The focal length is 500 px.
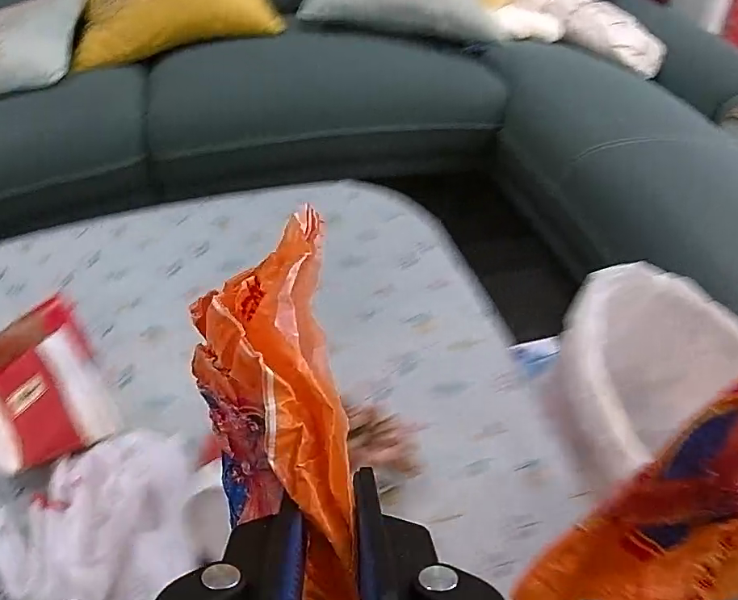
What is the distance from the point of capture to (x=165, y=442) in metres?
0.272

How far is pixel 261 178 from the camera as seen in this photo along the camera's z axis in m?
0.868

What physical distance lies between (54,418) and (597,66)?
1363 millimetres

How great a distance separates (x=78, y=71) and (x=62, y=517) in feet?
2.974

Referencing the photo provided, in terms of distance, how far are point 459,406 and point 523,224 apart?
39.55 inches

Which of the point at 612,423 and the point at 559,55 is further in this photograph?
the point at 559,55

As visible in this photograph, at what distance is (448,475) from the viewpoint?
28.8cm

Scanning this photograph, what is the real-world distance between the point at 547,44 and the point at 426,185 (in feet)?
1.795

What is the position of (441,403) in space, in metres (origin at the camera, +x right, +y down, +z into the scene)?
(0.049, 0.068, 0.324)

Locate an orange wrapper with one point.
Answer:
[288, 377]

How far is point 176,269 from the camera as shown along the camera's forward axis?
0.385m

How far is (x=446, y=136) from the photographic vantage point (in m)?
0.942

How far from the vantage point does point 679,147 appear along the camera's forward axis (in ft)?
2.609

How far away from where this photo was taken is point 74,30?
84.7 cm

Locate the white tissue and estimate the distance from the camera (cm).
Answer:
(102, 514), 21.5 cm

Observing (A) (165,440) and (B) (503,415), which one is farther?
(B) (503,415)

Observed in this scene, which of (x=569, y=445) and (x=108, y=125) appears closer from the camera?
(x=569, y=445)

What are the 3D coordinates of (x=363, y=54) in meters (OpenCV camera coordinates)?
(-0.002, -0.475, 0.878)

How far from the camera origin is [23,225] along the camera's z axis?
0.718 m
